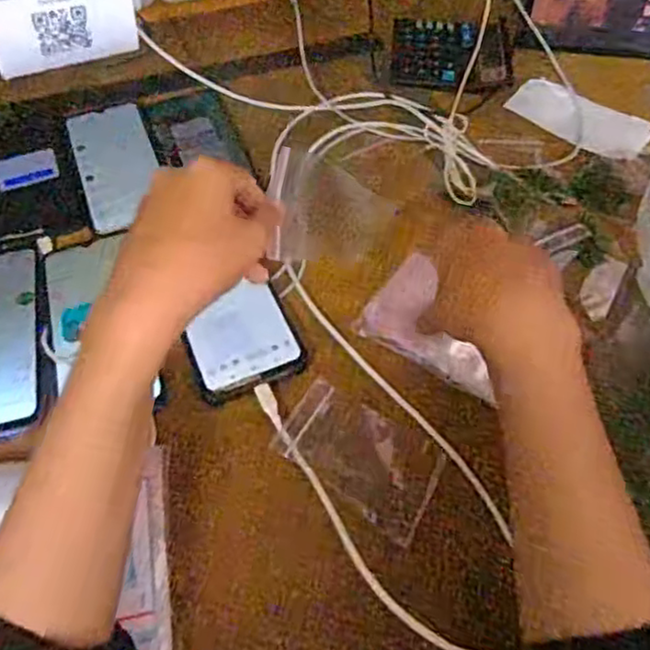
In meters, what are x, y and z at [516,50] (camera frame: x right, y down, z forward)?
(0.209, -0.302, 0.708)

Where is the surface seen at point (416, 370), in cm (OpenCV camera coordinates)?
(6.2, 2.6, 49.8)

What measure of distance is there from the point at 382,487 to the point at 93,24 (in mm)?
331

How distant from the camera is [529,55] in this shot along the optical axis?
2.319ft

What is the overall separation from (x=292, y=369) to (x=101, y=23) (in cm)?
29.6

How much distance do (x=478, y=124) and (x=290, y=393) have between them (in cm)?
35.0

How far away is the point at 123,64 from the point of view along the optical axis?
2.127 ft

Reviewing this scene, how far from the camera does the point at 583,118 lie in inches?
26.32

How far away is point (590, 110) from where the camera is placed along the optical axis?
674 mm

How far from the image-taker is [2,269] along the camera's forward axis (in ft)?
1.81

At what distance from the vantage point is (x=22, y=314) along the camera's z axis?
0.53 m

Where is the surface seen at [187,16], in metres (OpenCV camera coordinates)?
(-0.156, -0.348, 0.702)

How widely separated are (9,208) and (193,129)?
0.19m

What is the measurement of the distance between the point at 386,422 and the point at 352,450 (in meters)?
0.03

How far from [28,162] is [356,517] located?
42.4cm

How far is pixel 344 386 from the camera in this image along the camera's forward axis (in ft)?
1.63

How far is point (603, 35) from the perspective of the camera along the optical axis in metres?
0.72

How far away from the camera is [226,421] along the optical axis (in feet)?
1.55
